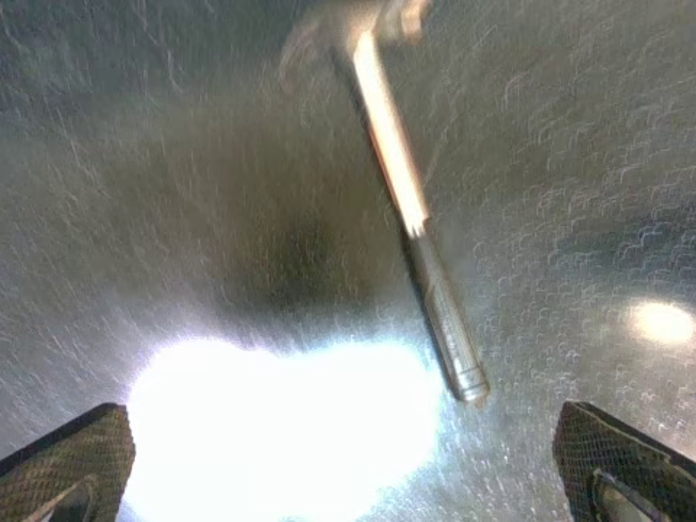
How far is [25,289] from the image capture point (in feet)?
0.664

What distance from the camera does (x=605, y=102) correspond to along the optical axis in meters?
0.228

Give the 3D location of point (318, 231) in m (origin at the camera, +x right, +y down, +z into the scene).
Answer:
(-0.013, -0.013, 0.214)

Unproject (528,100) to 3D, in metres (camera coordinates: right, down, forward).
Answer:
(0.085, -0.075, 0.224)

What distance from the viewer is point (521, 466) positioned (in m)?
0.223

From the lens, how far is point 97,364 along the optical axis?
0.672ft

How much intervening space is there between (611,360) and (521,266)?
0.210 feet

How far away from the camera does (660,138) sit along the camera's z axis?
230 millimetres

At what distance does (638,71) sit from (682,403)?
163 mm

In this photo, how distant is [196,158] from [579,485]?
0.185 metres

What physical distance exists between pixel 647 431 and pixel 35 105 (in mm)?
319

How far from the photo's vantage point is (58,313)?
0.668 feet

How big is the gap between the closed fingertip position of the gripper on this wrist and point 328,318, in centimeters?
11.6

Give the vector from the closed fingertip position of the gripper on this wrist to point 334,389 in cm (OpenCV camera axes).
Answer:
(-0.6, 2.7, 11.5)

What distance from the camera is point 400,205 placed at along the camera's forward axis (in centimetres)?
21.8

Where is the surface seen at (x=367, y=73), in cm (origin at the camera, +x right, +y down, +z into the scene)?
(0.9, -8.6, 21.7)

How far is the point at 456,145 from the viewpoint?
0.723ft

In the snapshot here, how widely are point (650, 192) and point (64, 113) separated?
10.71 inches

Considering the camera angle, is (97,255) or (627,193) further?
(627,193)

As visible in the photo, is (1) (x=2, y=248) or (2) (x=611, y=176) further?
(2) (x=611, y=176)

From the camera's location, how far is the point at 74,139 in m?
0.205

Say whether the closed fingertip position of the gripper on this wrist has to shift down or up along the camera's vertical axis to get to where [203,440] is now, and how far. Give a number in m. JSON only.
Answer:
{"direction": "down", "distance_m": 0.048}

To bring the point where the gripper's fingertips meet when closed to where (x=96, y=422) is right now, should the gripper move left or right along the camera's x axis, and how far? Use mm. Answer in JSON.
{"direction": "left", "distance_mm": 45}

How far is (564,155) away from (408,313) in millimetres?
106
